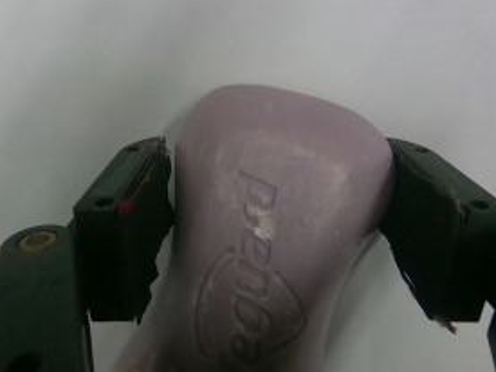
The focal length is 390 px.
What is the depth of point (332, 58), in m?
0.111
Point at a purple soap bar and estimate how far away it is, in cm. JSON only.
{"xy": [285, 159], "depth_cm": 8.2}
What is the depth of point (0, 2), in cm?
11.8
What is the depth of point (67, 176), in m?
0.116
